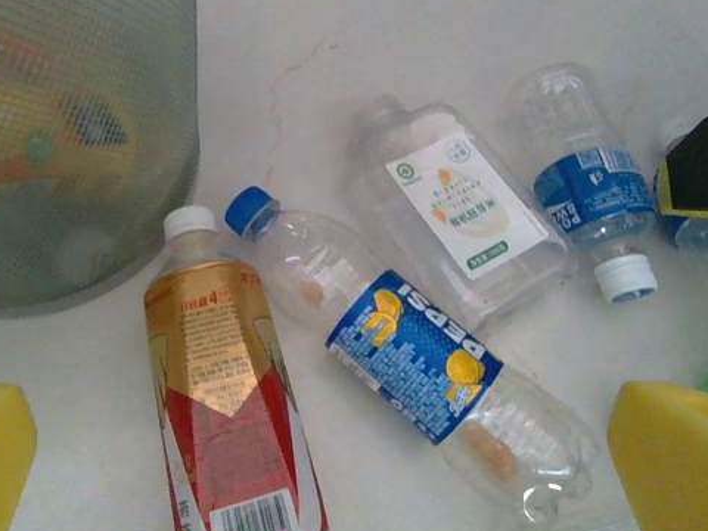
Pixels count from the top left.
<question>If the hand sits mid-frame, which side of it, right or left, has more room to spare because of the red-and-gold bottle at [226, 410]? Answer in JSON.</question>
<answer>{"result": "right"}</answer>
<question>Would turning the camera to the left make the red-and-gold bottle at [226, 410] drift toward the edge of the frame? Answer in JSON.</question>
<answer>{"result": "no"}</answer>
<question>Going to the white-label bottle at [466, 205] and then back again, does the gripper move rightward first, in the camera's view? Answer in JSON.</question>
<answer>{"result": "yes"}</answer>
